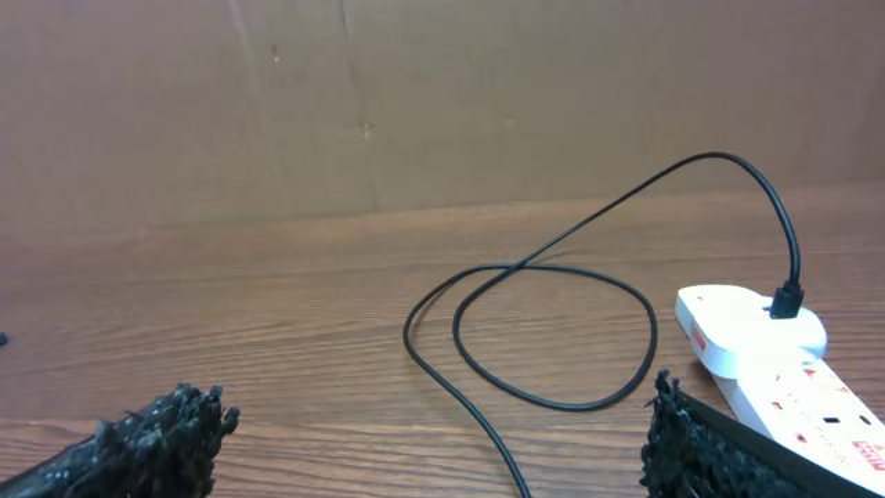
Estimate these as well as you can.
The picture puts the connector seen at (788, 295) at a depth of 27.1 cm.
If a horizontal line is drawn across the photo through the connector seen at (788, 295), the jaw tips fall below it.
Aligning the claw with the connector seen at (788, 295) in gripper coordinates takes 21.3 cm to the right and 6.9 cm down.
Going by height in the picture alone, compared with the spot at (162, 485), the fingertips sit higher.
